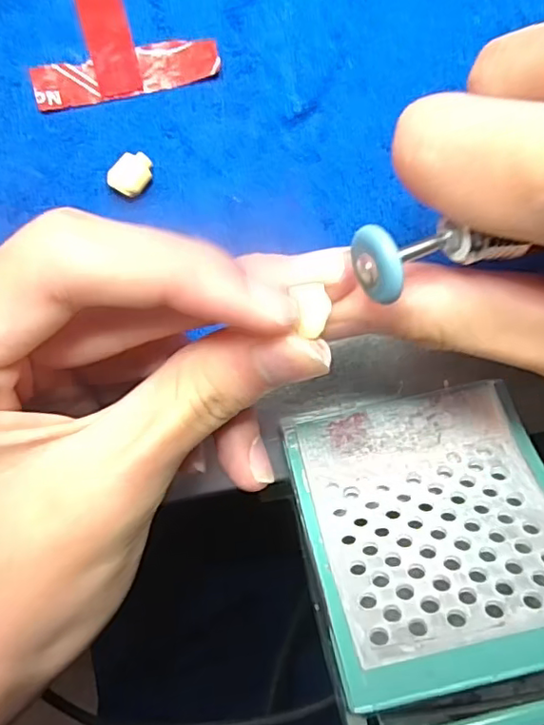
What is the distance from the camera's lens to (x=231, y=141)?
0.192 meters

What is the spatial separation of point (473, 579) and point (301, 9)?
7.12 inches

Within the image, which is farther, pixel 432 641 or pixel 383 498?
pixel 383 498

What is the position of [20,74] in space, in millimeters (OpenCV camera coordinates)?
(-80, -91, 189)

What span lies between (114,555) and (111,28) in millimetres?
161

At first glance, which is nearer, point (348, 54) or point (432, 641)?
point (432, 641)

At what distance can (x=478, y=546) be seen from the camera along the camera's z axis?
0.516 feet

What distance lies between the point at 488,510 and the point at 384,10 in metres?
0.162

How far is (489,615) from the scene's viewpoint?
0.142 meters

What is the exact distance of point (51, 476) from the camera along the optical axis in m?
0.126

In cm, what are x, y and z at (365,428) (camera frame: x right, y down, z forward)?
(3.0, 2.1, 18.5)

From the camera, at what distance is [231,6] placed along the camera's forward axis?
19.2 centimetres

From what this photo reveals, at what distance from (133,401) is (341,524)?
75 mm

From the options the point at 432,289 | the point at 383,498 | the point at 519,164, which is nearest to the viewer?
the point at 519,164

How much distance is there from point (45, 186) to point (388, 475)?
0.143 meters

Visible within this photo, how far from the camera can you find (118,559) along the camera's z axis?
0.133m

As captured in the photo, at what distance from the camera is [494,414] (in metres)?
0.187

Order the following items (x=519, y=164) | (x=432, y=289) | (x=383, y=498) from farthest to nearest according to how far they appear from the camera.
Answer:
1. (x=383, y=498)
2. (x=432, y=289)
3. (x=519, y=164)

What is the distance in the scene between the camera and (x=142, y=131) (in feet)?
0.627

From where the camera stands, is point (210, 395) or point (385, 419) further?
point (385, 419)

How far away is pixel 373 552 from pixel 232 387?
6.9 cm

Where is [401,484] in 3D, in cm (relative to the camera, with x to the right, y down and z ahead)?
(4.0, 3.8, 17.8)

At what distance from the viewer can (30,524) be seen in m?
0.124
